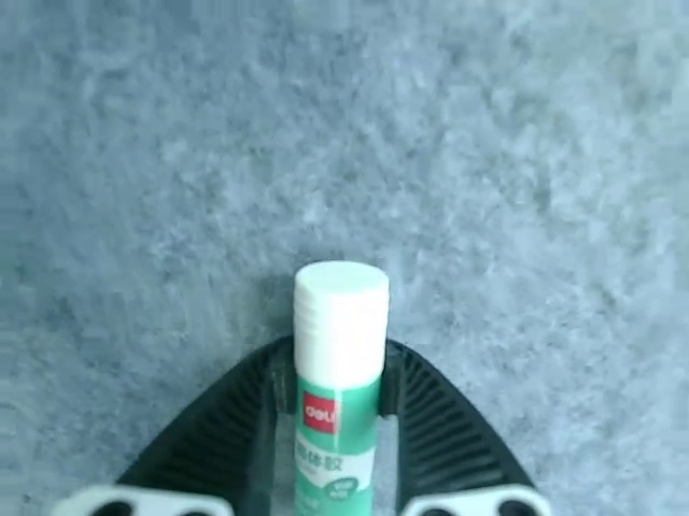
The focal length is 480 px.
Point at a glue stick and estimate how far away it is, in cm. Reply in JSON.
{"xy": [340, 296], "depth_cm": 10.1}
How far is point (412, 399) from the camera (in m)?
0.102
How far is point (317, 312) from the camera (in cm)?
10.3
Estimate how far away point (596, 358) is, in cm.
13.1
